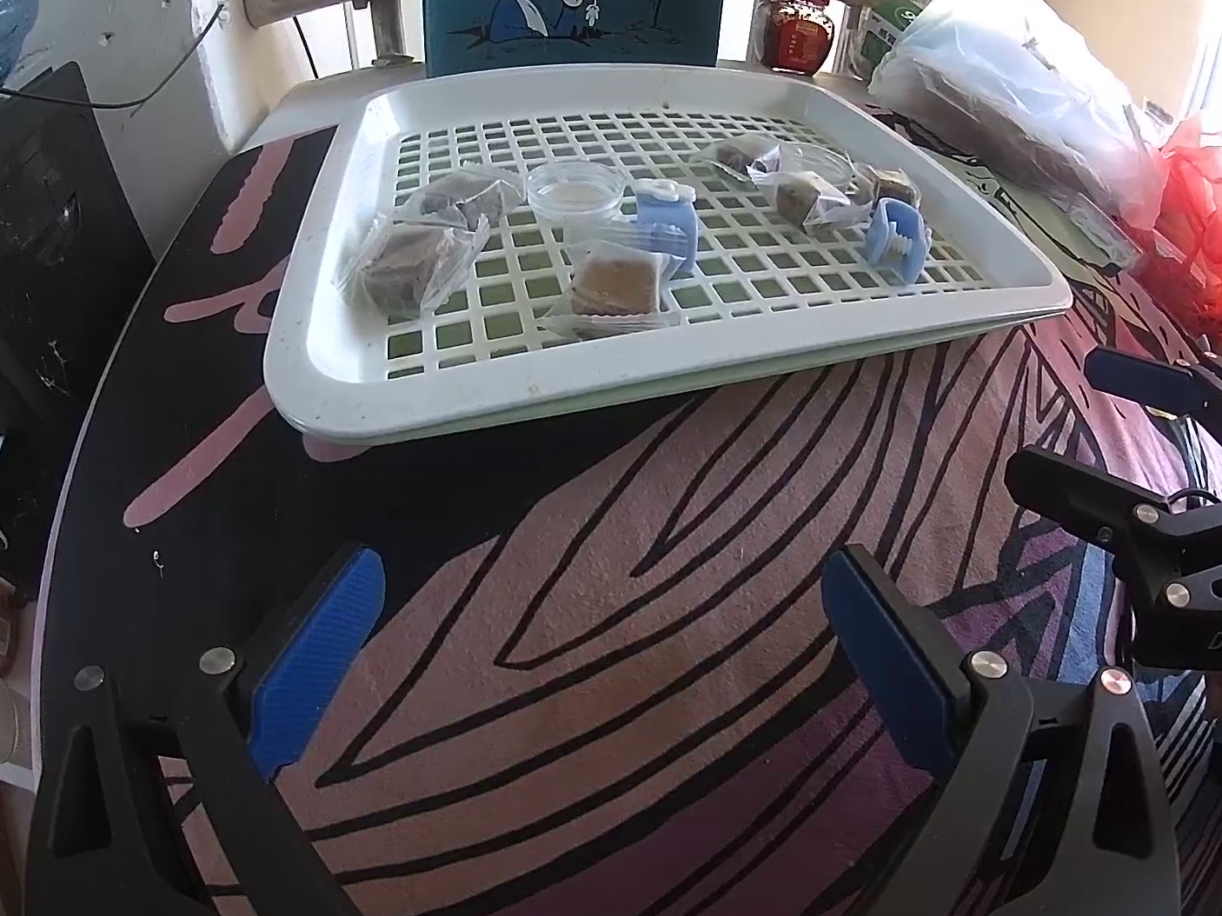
Guess how far the blue clip at pixel (898, 233) is from the lens. A rough figure will do. Tell me briefly.

Estimated at 20 cm.

Quick one: depth of the brown snack at pixel (607, 288)? A rough figure will do. Tell me briefly.

Looks like 15 cm.

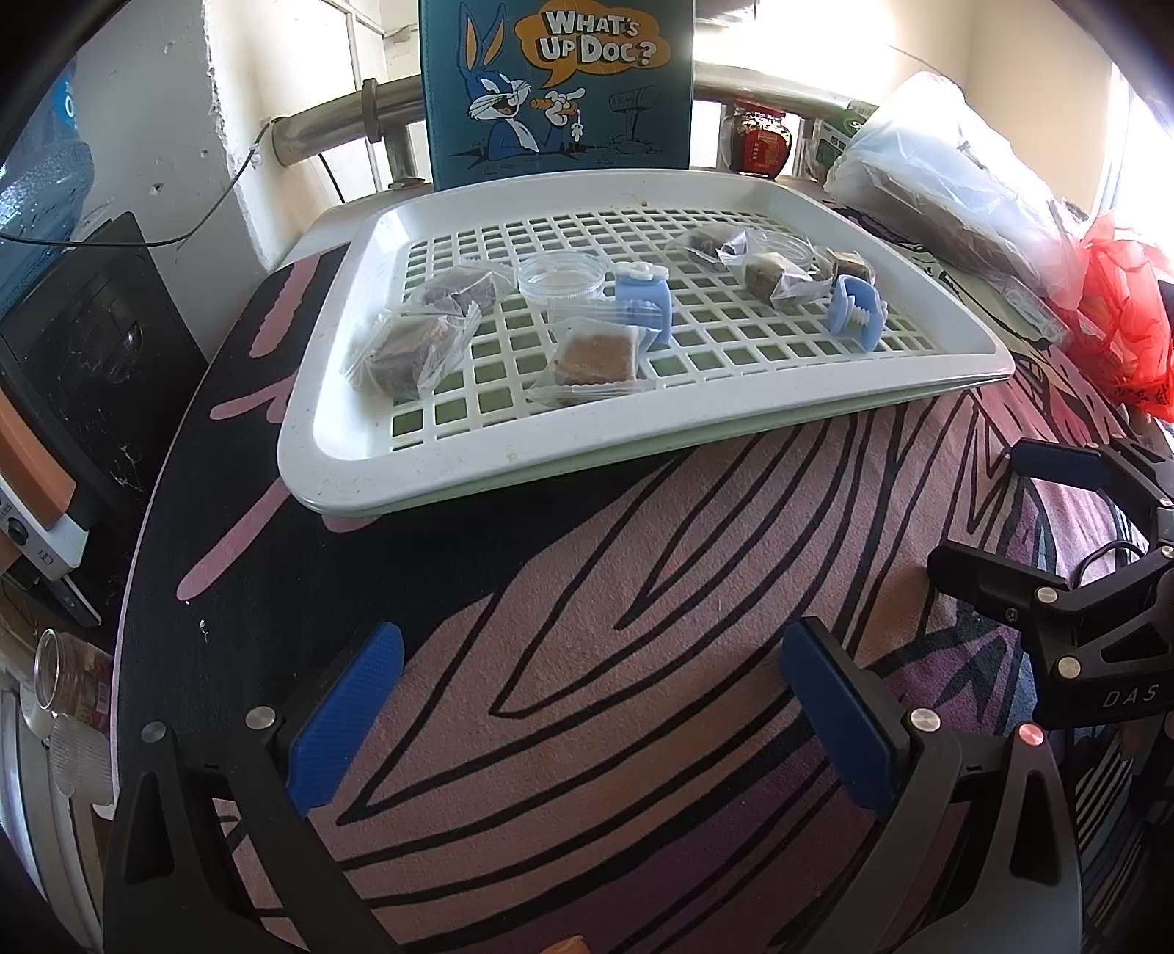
Guess how far the blue clip at pixel (858, 312) is from the lens. A rough figure will do. Tell me briefly.

Estimated at 17 cm.

Quick one: depth of the white slotted tray? A rough figure will do. Tell me briefly.

Looks like 10 cm.

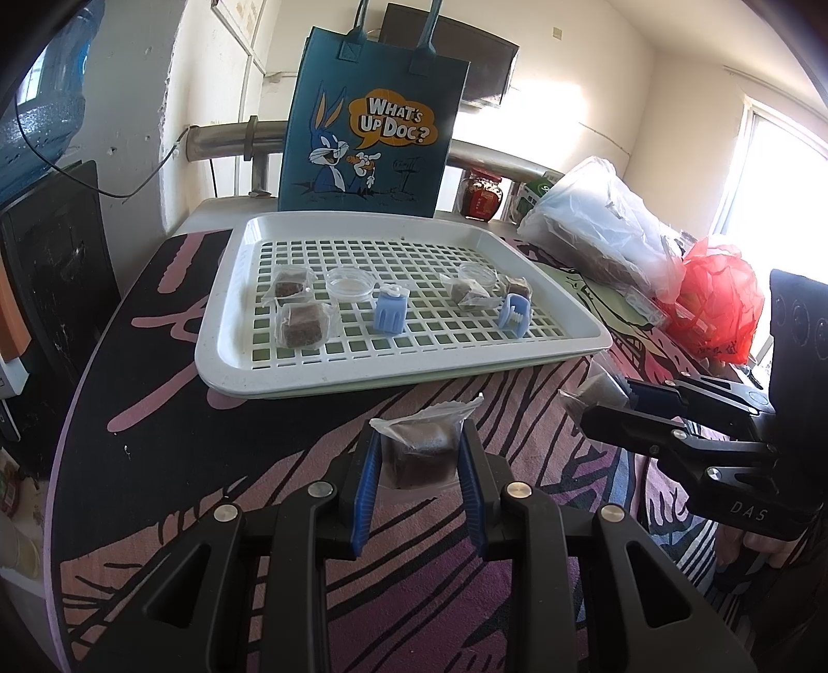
Guess how far the white slotted tray is from the lens. A rough figure will do. Tell me briefly.

Estimated at 35 cm.

Quick one: depth of the patterned cloth? A rough figure will do. Tell me briefly.

Looks like 12 cm.

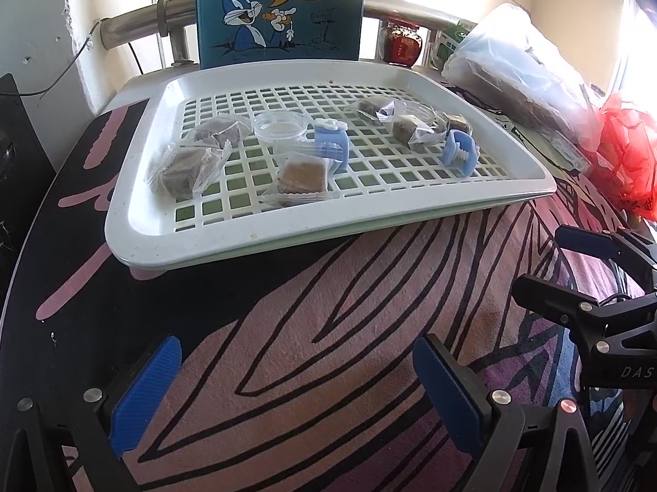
Guess how far the white slotted tray is from the lens. A rough figure will do. Tell me briefly.

Estimated at 14 cm.

Quick one: depth of the brown snack at pixel (299, 177)? A rough figure will do. Tell me briefly.

Looks like 14 cm.

